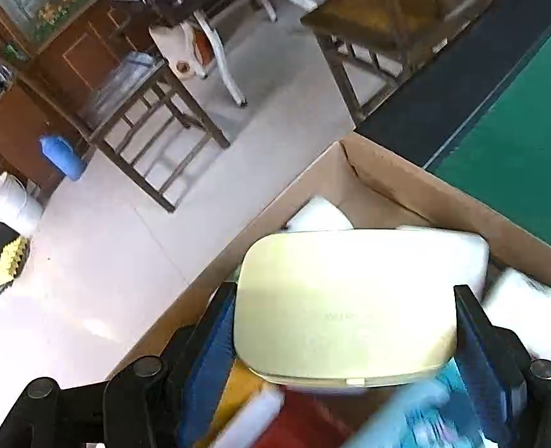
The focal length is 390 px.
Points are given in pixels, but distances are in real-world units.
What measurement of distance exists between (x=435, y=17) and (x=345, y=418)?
2.750ft

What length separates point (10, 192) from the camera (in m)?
2.104

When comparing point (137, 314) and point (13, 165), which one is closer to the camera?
point (137, 314)

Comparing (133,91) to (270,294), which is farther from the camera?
(133,91)

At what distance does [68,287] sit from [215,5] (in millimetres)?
1502

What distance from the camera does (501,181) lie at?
7.72 inches

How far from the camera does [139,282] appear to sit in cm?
149.5

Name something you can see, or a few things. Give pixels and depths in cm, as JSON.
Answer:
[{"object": "pale yellow case", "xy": [348, 309], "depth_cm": 10.4}]

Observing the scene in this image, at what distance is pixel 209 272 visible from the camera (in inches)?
7.84

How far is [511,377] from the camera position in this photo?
2.72 inches

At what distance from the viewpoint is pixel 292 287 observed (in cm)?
11.1

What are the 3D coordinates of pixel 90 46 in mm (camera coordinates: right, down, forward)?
(-1253, -1099, 2153)

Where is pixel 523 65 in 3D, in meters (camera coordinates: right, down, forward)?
(0.179, -0.115, 0.227)

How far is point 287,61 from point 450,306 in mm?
1881

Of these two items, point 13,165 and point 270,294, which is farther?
point 13,165

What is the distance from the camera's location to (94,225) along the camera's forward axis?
1884 mm

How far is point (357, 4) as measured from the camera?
0.887 m

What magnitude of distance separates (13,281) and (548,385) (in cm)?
271.8
